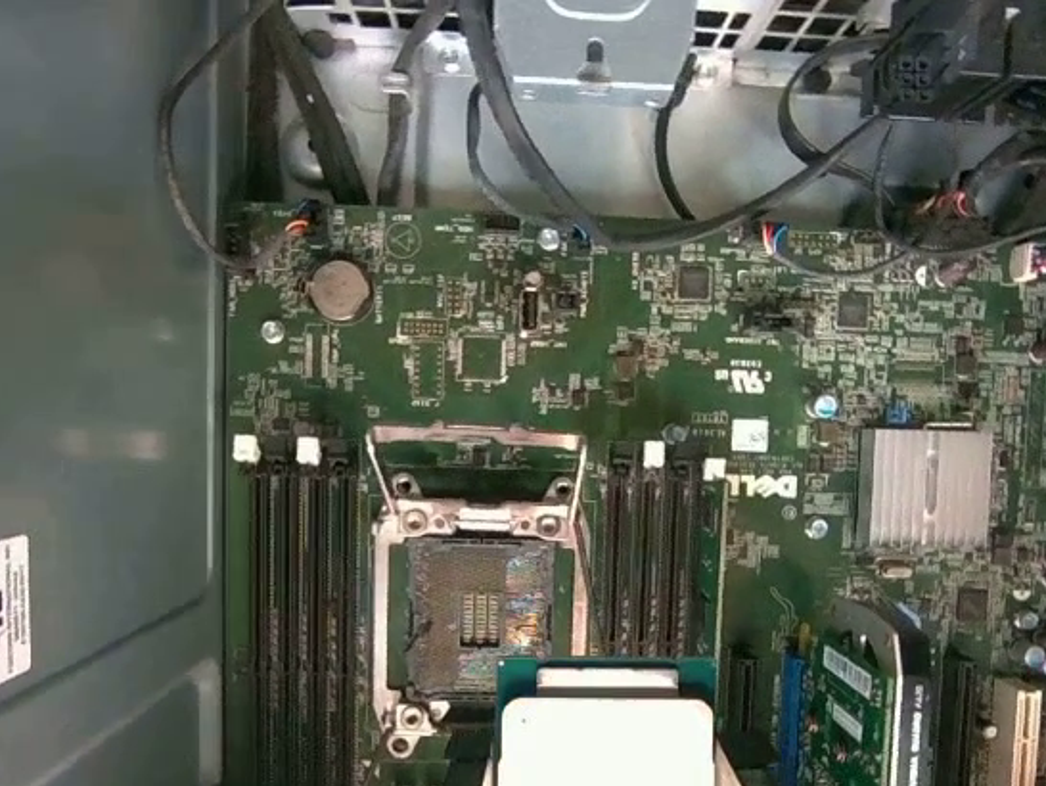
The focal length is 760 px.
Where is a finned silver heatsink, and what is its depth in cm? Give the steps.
Position in the image: (926, 478)
Edge pixels: (858, 486), (990, 491)
Size in pixels = √((990 - 858)² + (491 - 486)²) = 132 px
Physical size ≈ 4.7 cm
Depth = focal length × physical size / size in pixels = 760 × 4.7 / 132 = 27.1 cm
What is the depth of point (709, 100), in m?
0.280
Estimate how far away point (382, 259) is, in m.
0.265
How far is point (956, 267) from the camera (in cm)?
26.5
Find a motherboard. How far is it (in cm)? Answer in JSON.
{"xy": [514, 441], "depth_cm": 27.0}
